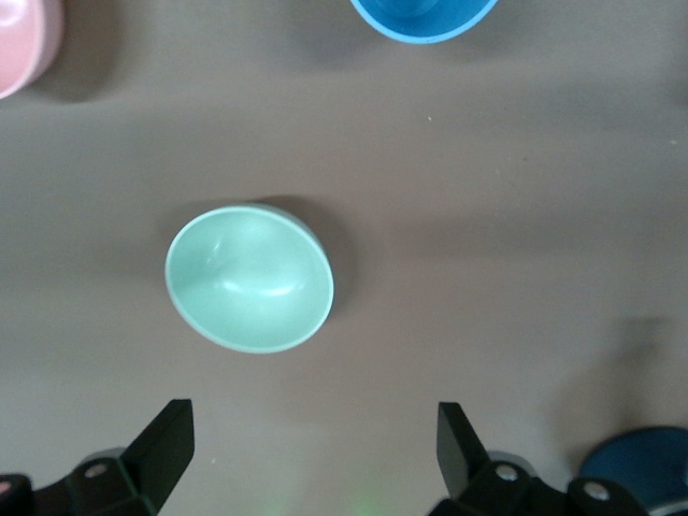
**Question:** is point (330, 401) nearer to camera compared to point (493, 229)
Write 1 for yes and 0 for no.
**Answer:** 0

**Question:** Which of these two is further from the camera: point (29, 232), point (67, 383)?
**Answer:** point (67, 383)

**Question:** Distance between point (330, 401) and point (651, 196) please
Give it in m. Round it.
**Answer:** 0.36

